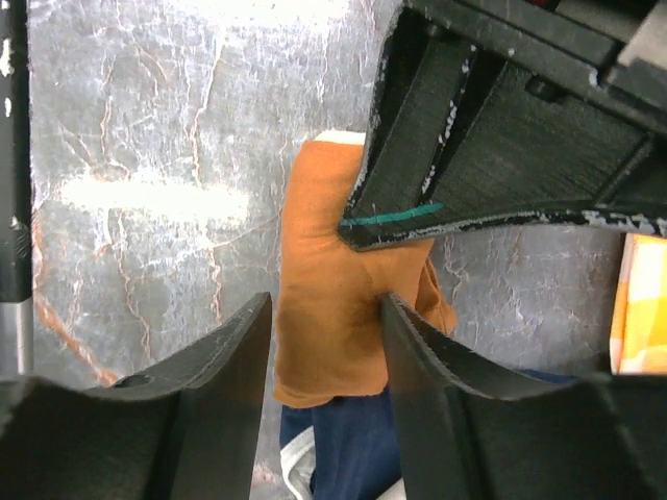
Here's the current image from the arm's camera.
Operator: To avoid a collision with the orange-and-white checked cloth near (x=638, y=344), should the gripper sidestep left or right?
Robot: left
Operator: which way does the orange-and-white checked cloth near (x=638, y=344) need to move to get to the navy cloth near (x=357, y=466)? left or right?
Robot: left
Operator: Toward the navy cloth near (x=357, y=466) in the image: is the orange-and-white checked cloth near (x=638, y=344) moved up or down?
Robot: down
